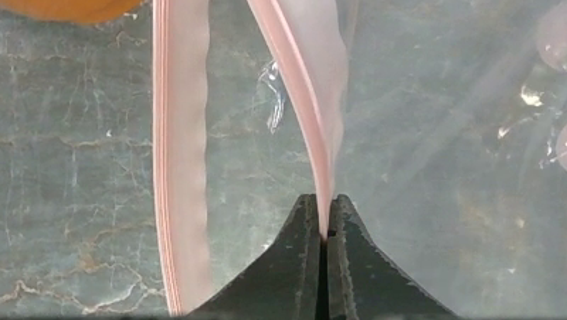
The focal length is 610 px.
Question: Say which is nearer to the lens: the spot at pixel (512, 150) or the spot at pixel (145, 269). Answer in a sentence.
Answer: Of the spot at pixel (512, 150) and the spot at pixel (145, 269), the shallower in depth is the spot at pixel (512, 150).

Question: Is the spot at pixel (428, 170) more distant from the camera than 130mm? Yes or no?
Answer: Yes.

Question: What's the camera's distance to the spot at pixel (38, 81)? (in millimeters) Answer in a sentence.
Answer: In camera coordinates, the spot at pixel (38, 81) has a depth of 399mm.

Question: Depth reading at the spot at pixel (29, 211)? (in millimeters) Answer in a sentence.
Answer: From the viewpoint of this photo, the spot at pixel (29, 211) is 386mm away.

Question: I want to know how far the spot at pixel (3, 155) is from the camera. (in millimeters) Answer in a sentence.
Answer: The camera sees the spot at pixel (3, 155) at a depth of 397mm.

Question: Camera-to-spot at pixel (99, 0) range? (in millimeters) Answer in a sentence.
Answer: The spot at pixel (99, 0) appears at a camera distance of 355mm.

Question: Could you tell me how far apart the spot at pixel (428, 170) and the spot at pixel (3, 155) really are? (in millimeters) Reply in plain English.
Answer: Straight-line distance, the spot at pixel (428, 170) to the spot at pixel (3, 155): 263mm.

